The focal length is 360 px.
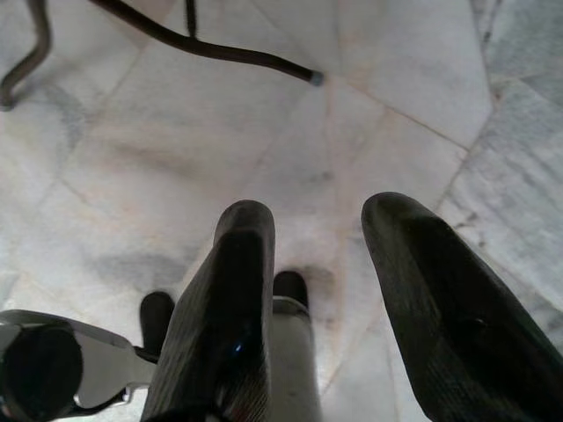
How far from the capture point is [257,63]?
1.886 feet

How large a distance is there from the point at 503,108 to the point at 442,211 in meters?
0.223

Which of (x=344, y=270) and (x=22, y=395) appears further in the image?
(x=344, y=270)

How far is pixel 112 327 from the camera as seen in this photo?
0.652 metres

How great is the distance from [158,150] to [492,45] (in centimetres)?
65.5

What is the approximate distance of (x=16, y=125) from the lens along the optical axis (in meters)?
0.696

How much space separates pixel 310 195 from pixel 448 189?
0.819ft

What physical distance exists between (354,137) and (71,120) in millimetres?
545

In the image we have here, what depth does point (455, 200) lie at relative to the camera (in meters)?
0.644

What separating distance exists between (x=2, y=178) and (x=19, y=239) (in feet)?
0.418

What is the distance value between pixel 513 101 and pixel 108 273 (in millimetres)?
813

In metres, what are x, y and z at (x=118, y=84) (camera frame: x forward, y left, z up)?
(0.685, 0.316, 0.242)

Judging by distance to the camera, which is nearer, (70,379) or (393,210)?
(393,210)

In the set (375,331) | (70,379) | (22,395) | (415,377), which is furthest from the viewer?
(375,331)

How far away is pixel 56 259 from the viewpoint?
67.0 centimetres

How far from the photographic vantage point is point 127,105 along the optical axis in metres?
0.680

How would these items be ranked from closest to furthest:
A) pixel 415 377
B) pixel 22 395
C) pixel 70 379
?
1. pixel 415 377
2. pixel 22 395
3. pixel 70 379

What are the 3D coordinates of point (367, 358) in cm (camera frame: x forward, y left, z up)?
(62.6, -15.1, -26.2)

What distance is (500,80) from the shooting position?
2.146ft

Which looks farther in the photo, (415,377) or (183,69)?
(183,69)

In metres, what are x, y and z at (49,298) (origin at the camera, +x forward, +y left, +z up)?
(0.666, 0.435, -0.167)

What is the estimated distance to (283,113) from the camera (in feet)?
2.168

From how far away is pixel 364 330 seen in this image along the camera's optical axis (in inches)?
24.73
